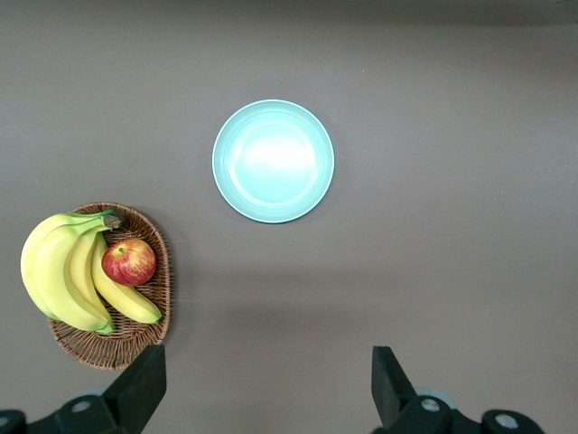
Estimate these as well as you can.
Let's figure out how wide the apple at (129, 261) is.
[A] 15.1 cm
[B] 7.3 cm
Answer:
[B] 7.3 cm
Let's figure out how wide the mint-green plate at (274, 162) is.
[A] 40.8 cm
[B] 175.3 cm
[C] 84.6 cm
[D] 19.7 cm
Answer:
[D] 19.7 cm
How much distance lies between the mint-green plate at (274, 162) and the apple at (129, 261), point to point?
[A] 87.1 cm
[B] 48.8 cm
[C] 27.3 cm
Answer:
[C] 27.3 cm
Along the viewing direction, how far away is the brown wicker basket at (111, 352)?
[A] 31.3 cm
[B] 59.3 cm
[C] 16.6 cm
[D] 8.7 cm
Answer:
[B] 59.3 cm
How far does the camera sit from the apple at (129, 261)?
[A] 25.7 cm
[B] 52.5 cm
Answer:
[B] 52.5 cm
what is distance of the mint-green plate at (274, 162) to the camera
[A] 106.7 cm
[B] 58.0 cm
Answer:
[B] 58.0 cm
